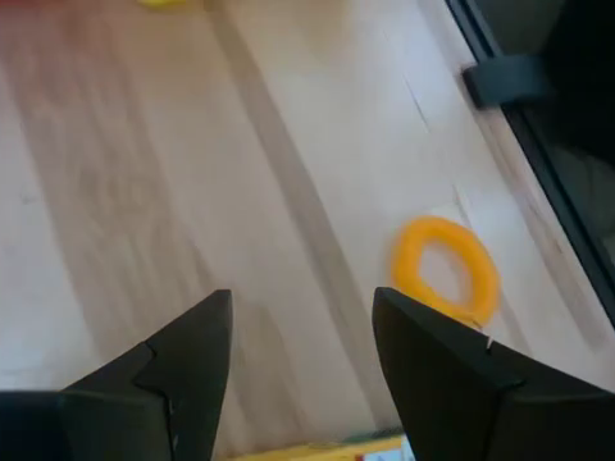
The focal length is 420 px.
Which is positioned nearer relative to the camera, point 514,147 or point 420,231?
point 420,231

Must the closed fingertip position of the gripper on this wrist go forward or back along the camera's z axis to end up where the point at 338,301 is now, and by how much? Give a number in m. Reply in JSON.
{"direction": "forward", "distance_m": 0.067}

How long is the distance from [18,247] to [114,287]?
0.120 ft

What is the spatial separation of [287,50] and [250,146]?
56mm

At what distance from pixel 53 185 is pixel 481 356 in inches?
6.02

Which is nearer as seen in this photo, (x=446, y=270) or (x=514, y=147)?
(x=446, y=270)

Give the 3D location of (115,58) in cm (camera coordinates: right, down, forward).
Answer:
(-8.2, -7.4, 17.1)

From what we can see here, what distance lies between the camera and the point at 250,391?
155 millimetres

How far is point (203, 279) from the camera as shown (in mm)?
160

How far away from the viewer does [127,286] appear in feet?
0.491

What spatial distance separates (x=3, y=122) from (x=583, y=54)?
12.73 inches

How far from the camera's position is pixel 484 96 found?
0.230 meters

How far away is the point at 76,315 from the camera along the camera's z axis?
0.462 ft

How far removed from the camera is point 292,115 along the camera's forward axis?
7.60 inches

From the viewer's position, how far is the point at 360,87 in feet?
0.690

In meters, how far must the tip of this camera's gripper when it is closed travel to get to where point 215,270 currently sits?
0.064

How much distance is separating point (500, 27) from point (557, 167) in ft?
0.295

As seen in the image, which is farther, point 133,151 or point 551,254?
point 551,254

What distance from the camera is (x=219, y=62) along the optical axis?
0.187 meters

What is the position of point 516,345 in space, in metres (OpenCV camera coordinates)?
(0.098, 0.054, 0.202)

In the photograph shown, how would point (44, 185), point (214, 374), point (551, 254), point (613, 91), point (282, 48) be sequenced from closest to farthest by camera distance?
point (214, 374) < point (44, 185) < point (282, 48) < point (551, 254) < point (613, 91)

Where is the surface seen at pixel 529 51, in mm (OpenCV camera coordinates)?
(132, -106, 258)

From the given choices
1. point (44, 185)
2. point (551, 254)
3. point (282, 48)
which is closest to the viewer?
point (44, 185)

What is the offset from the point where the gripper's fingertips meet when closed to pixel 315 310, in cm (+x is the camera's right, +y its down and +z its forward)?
(0.3, 1.3, 6.2)

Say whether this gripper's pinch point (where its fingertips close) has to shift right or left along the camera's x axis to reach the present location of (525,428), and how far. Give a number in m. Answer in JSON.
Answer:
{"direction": "right", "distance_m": 0.028}

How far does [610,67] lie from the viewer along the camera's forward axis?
0.922ft
